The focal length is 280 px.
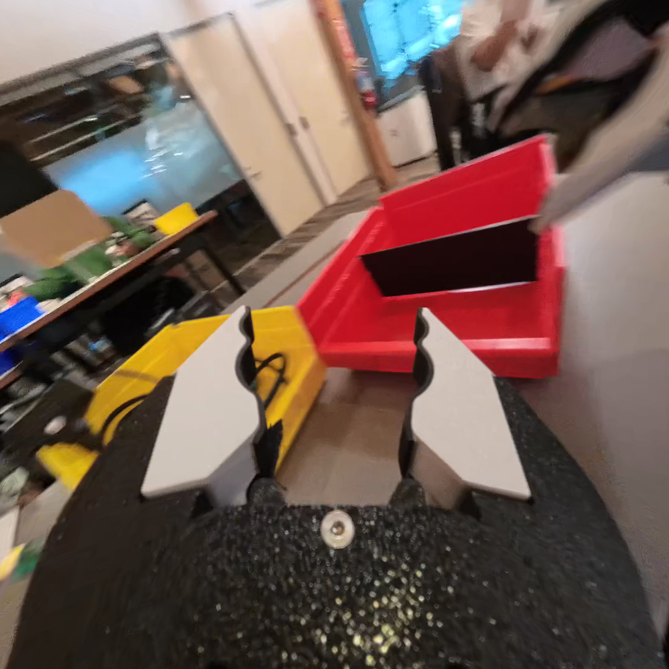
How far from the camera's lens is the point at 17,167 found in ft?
3.592

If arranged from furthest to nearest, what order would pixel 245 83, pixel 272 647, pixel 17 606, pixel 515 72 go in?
pixel 245 83 > pixel 515 72 > pixel 17 606 > pixel 272 647

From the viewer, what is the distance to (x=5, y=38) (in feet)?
7.784

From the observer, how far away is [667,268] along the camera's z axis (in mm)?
247

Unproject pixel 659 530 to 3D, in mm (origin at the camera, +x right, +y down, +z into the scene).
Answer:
(164, 99, 142)

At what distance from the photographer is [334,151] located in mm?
4498

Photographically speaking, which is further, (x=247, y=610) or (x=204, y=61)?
(x=204, y=61)

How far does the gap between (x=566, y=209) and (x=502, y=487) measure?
0.535ft

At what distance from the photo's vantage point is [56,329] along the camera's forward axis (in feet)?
4.451

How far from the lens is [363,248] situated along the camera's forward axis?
0.383m

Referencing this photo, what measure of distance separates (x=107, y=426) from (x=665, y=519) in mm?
504

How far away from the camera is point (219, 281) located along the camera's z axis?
3989 mm

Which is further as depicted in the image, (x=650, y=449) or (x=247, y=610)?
(x=650, y=449)

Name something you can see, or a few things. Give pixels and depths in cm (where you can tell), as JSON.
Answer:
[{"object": "table", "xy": [362, 427], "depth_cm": 26.8}, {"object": "yellow bin", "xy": [289, 336], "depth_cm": 32.2}, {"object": "sleeve", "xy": [633, 105]}, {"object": "larger red bin", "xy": [481, 319], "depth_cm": 29.8}]

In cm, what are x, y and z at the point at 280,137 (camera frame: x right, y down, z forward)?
(-76.5, -278.6, 396.2)

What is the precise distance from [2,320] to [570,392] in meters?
2.170

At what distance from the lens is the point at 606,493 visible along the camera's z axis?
0.161m

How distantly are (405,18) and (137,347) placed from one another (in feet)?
18.480
